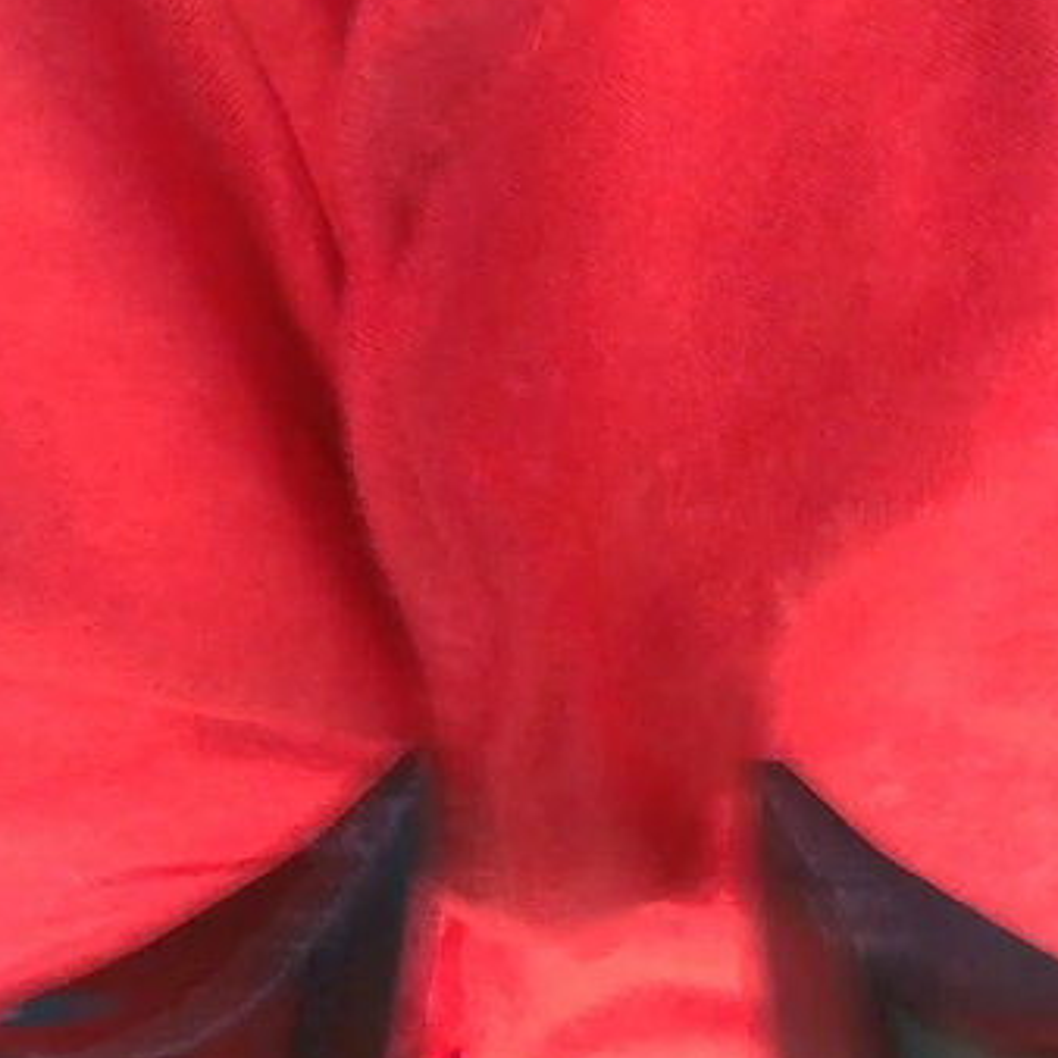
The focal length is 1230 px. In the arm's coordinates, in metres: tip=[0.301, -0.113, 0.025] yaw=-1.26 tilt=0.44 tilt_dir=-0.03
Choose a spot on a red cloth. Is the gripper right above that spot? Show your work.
Red cloth: pixel (990, 352)
Where the gripper would land: (588, 758)
Gap right in the picture ≈ 0.046 m
Gap up in the picture ≈ 0.050 m
Picture right, in the arm's axes = (cos(yaw), sin(yaw)) = (cos(-1.26), sin(-1.26)) = (0.306, -0.952)
Picture up, in the arm's axes = (-sin(yaw), cos(yaw)) = (0.952, 0.306)
Move = gap right · picture right + gap up · picture up = 0.046 · (0.306, -0.952) + 0.050 · (0.952, 0.306) = (0.062, -0.028) m
Goal = tip + move = (0.301, -0.113) + (0.062, -0.028) = (0.363, -0.141) m
Length of the move = √(0.062² + (-0.028)²) = 0.068 m
Lined up (within 0.02 m)? 0.068 ≥ 0.02, so no
